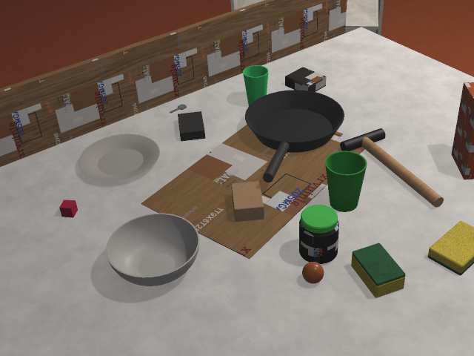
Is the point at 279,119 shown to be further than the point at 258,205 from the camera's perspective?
Yes

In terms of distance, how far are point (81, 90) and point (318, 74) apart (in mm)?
630

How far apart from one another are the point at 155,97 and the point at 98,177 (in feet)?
1.41

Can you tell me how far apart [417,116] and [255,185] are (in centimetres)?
51.0

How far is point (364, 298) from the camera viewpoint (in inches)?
46.10

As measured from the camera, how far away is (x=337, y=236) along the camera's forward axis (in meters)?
1.22

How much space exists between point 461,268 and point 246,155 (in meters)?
0.56

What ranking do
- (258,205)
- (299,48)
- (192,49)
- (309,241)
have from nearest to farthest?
(309,241) < (258,205) < (192,49) < (299,48)

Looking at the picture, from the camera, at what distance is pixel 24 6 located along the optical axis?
4554mm

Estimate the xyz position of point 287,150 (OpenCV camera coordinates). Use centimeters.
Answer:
(11.9, -6.3, 153.5)

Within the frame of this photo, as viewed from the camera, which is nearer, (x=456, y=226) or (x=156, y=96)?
(x=456, y=226)

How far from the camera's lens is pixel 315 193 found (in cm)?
141.4

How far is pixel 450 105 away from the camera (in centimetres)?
167.0

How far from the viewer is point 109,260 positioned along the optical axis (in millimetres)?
1195

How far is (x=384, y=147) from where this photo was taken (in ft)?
5.04

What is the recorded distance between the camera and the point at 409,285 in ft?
3.91

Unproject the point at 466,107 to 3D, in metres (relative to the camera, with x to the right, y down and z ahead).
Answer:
(0.484, -0.149, 1.383)

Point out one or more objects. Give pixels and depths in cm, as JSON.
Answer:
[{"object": "bowl", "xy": [153, 248], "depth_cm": 129.6}, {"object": "sponge", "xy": [378, 270], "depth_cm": 117.2}]
